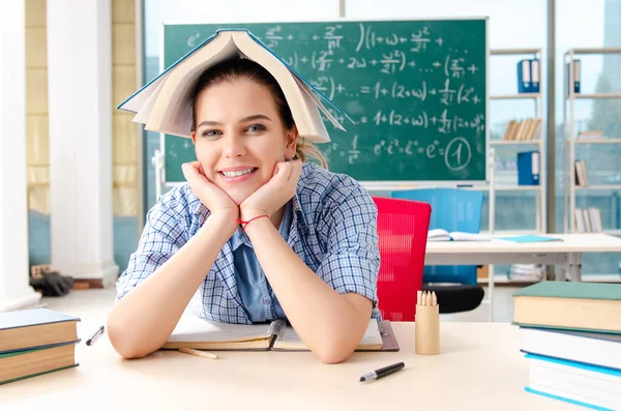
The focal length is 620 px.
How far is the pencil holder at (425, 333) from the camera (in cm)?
103.9
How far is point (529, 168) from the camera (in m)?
5.43
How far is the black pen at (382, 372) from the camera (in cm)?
91.1
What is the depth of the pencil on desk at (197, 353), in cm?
103.7
